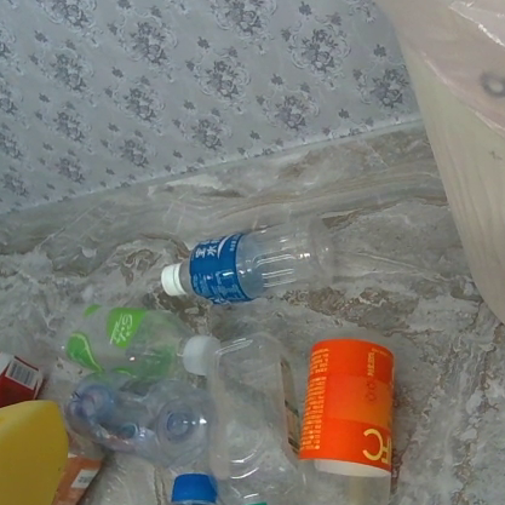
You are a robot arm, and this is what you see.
Before the grasp: does the blue-labelled bottle located at x=251, y=264 fit within a 100 millimeters grip aperture? yes
So how long's the blue-labelled bottle located at x=251, y=264? 161 millimeters
